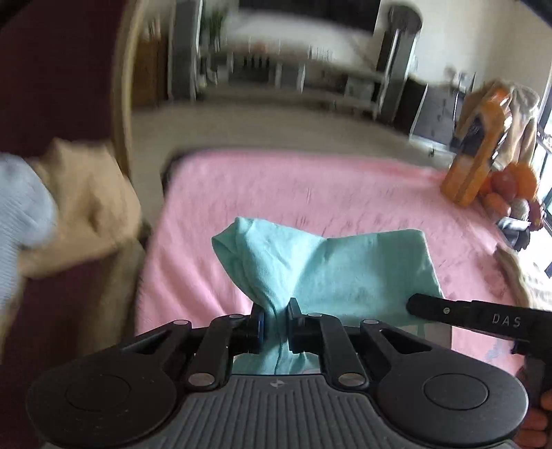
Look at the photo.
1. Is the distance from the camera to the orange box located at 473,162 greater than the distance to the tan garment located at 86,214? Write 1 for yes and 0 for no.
1
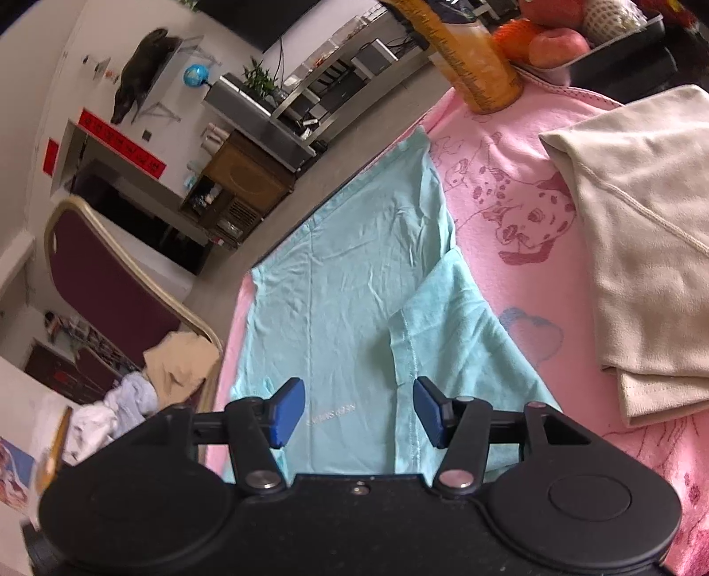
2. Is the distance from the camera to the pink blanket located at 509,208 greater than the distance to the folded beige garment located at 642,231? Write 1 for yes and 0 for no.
1
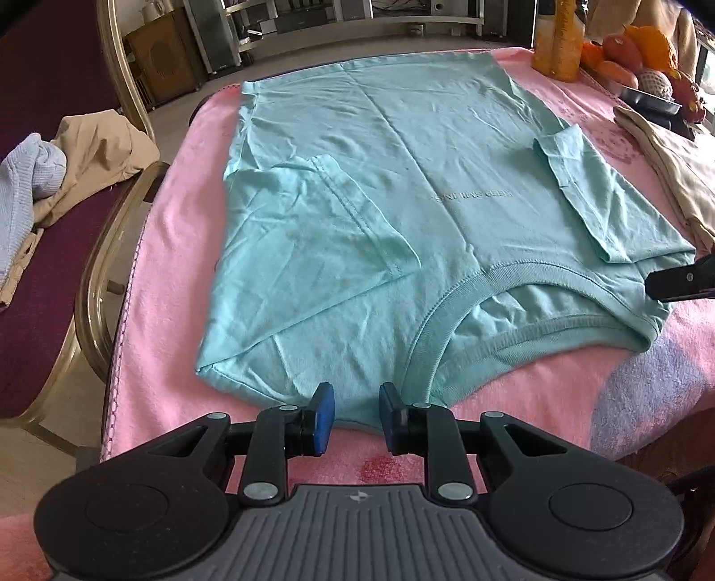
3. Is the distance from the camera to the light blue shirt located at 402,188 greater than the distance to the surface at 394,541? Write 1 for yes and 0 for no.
1
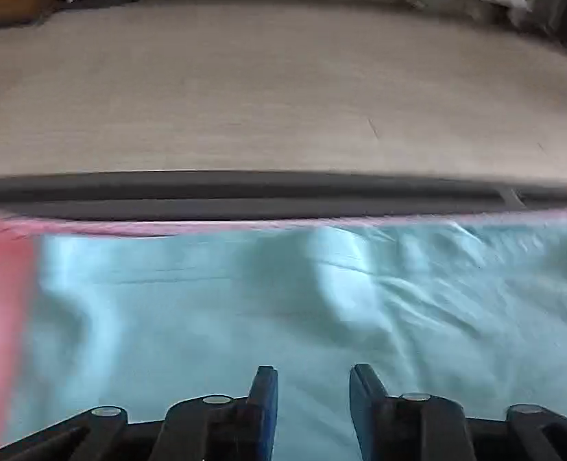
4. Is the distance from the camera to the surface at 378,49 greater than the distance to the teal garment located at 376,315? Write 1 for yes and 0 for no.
1
